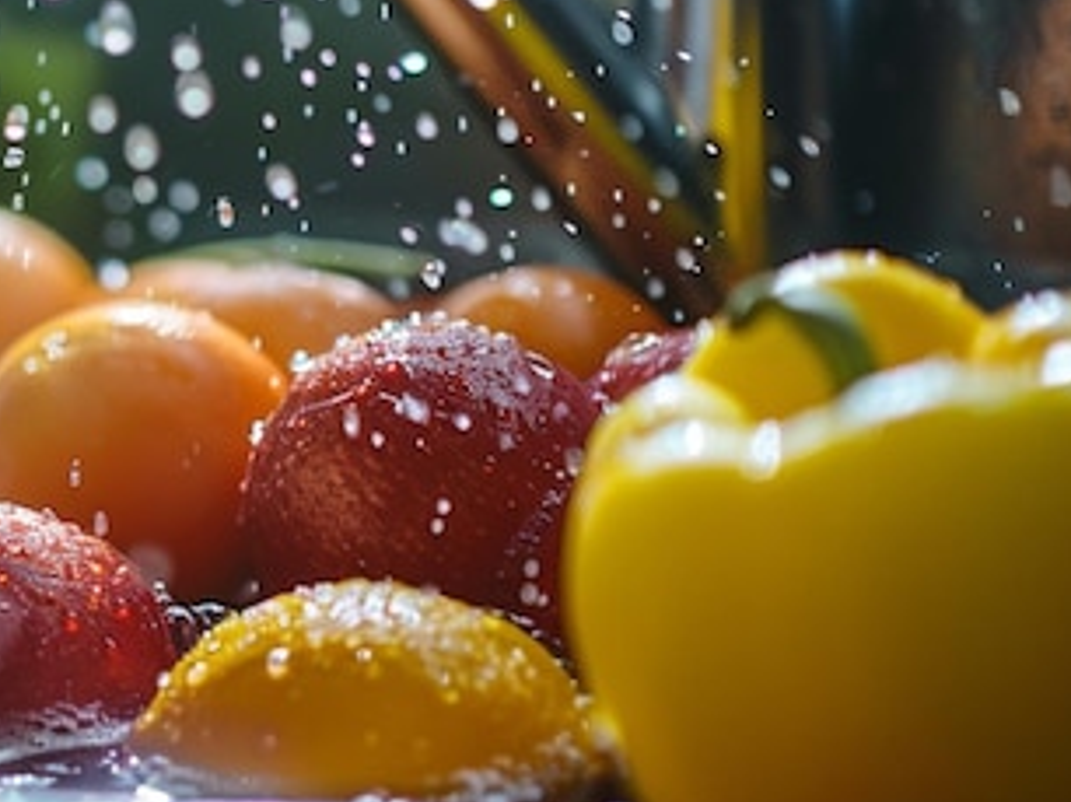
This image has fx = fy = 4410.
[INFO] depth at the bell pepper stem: 767 millimeters
